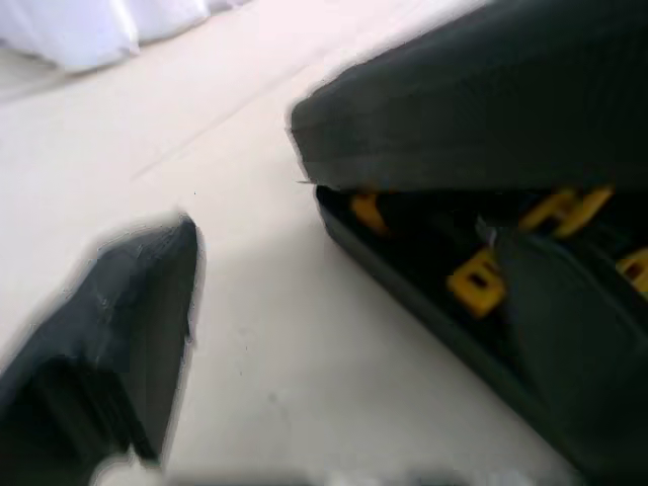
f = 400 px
**Seen from the camera, which is farther off, the spot at pixel <356, 243> or the spot at pixel <176, 38>? Answer in a sentence.**
Between the spot at pixel <356, 243> and the spot at pixel <176, 38>, the greater distance from the camera belongs to the spot at pixel <176, 38>.

**How much farther off is the spot at pixel <476, 274> than the spot at pixel <148, 298>? Roughly is fine. Answer in a sentence.**
The depth of the spot at pixel <476, 274> exceeds that of the spot at pixel <148, 298> by 6 centimeters.

**Depth-wise, which is further back, the spot at pixel <359, 236> or the spot at pixel <620, 89>? Answer in a sentence.**
In this photo, of the spot at pixel <359, 236> and the spot at pixel <620, 89>, the more distant one is the spot at pixel <359, 236>.

**camera to the spot at pixel <629, 303> distance pls
Roughly is fine. Answer in a sentence.**
The spot at pixel <629, 303> sits 6 centimeters from the camera.

**The spot at pixel <620, 89> is how far from the spot at pixel <629, 303>? Roughly is fine. Answer in a sentence.**
Measured point to point, the spot at pixel <629, 303> and the spot at pixel <620, 89> are 3 centimeters apart.

**Give an estimate of the distance between the spot at pixel <148, 298> and the spot at pixel <176, 38>. Roughly is fine. Answer in a sentence.**
The real-world distance between the spot at pixel <148, 298> and the spot at pixel <176, 38> is approximately 43 centimeters.

